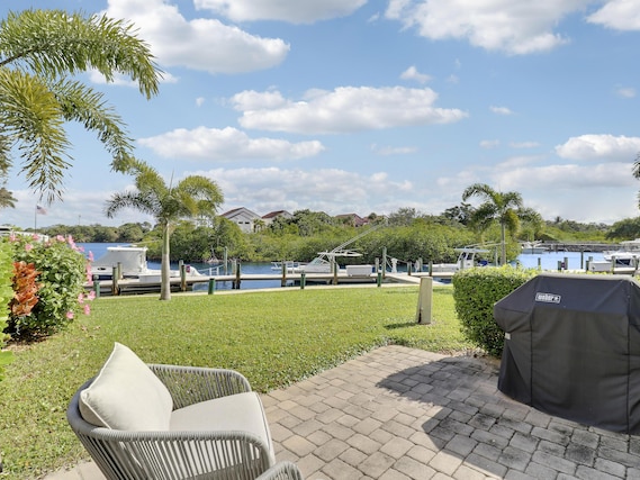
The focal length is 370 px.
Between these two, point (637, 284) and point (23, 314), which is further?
point (23, 314)

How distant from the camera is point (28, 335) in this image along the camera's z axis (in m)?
5.43

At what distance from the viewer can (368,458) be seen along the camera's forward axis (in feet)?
8.84

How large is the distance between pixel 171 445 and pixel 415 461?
175 centimetres

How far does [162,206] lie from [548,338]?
11.3 metres

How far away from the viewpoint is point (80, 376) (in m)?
4.14

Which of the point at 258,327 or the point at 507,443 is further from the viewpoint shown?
the point at 258,327

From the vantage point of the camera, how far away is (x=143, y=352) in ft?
16.9

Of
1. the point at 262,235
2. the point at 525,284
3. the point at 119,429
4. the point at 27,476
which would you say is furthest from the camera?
the point at 262,235

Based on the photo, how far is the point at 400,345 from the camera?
5623 mm

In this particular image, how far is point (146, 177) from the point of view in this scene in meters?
11.6

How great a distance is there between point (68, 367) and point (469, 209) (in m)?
17.0

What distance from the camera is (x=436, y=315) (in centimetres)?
783

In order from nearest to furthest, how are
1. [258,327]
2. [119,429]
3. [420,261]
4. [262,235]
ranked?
[119,429] → [258,327] → [420,261] → [262,235]

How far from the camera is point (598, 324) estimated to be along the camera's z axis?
2.99 meters

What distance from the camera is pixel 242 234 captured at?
40607 mm

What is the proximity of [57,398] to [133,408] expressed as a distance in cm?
238

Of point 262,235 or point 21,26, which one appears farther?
point 262,235

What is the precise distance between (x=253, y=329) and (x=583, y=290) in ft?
16.2

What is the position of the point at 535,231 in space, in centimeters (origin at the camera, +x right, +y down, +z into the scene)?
(1114, -46, 1877)

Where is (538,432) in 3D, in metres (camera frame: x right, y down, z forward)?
(1.79, 1.58, 2.99)

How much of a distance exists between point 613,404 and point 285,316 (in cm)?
580

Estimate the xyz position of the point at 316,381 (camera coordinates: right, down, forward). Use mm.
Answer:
(-32, 1585, 4168)
